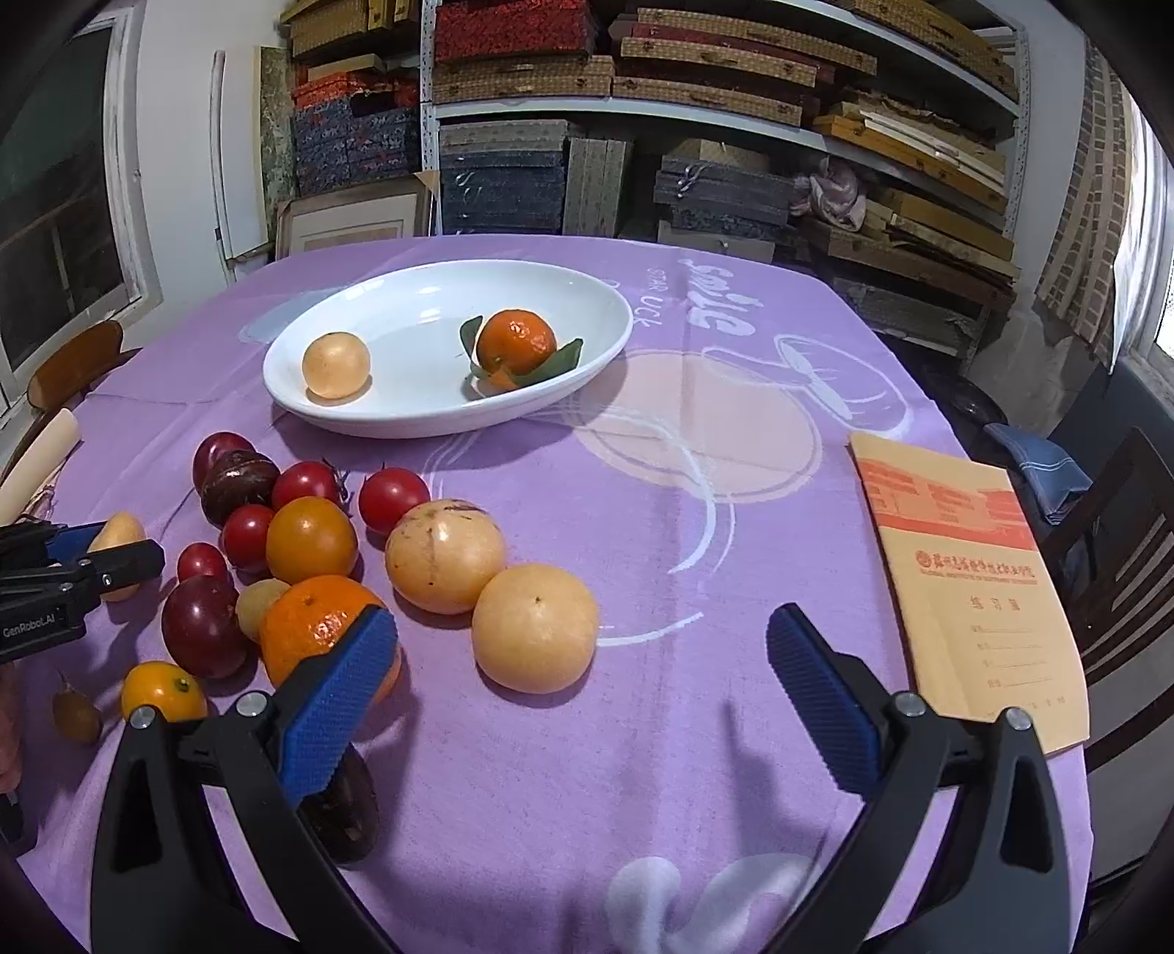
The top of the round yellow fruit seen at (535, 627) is 3 cm above the table.
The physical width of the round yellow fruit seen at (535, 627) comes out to 4 cm.
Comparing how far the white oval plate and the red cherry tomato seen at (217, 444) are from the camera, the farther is the white oval plate.
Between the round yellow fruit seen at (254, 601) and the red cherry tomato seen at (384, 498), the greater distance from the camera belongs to the red cherry tomato.
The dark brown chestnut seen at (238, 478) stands 4 cm high.
